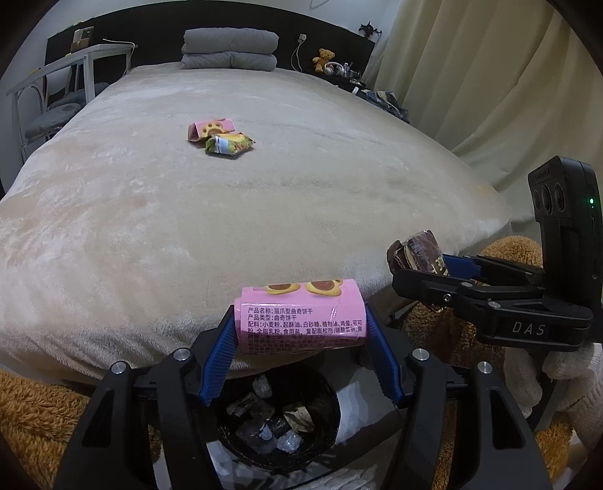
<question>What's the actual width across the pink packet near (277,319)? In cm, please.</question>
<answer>3.3 cm</answer>
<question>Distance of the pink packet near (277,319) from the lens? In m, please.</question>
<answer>0.097 m</answer>
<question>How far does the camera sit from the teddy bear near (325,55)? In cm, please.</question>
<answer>152.6 cm</answer>
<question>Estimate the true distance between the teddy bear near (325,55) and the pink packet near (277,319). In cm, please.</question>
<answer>230.1 cm</answer>
